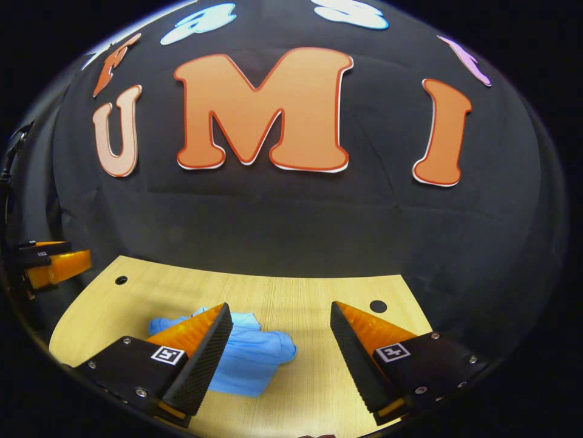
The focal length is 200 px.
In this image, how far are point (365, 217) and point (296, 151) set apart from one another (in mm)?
234

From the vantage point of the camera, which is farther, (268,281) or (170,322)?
(268,281)

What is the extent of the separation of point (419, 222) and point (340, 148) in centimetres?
30.7

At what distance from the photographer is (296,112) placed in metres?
0.317

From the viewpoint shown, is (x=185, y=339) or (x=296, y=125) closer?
(x=185, y=339)

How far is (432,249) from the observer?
19.19 inches

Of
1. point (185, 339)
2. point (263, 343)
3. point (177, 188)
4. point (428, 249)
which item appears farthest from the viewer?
point (428, 249)

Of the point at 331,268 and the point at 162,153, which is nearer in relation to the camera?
the point at 162,153

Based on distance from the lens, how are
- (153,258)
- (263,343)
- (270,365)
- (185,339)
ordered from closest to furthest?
(185,339) < (270,365) < (263,343) < (153,258)

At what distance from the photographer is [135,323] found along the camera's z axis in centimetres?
31.9

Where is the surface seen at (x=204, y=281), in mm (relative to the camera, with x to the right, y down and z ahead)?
(-272, 225, 539)

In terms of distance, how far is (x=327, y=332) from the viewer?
389 mm

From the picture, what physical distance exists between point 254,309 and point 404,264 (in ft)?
1.553

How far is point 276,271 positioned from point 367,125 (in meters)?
0.500

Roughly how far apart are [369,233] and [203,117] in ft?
1.611

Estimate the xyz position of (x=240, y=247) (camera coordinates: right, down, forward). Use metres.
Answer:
(-0.139, 0.090, 0.516)

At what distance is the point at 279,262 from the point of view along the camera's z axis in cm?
54.5

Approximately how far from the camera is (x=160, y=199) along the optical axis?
17.02 inches

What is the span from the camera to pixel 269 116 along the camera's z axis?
0.322 meters

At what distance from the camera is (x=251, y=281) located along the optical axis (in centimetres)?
56.7

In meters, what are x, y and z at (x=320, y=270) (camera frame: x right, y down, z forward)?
(0.090, 0.174, 0.562)

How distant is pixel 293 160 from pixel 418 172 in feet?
0.947

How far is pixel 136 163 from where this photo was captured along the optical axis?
373 mm
